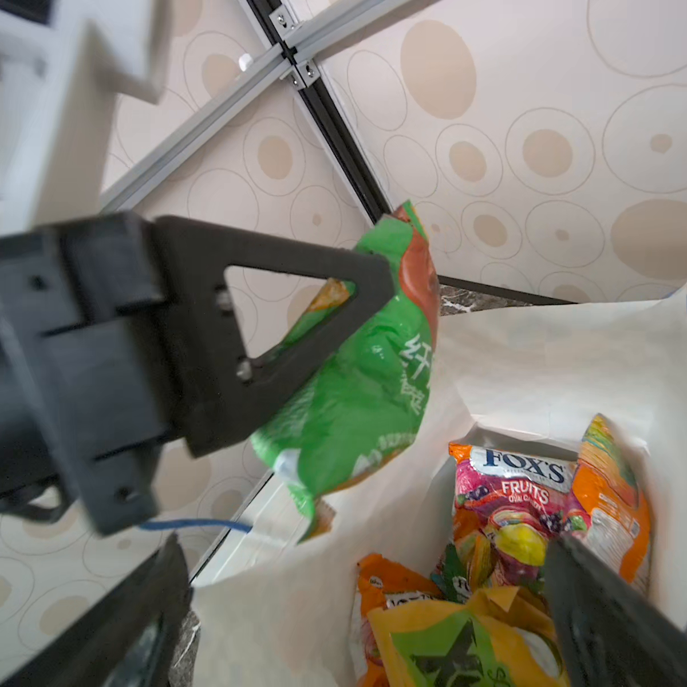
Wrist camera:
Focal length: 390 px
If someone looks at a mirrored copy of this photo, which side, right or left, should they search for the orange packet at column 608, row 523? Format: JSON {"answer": "left"}
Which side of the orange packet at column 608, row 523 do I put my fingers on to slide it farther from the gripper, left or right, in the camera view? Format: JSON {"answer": "left"}
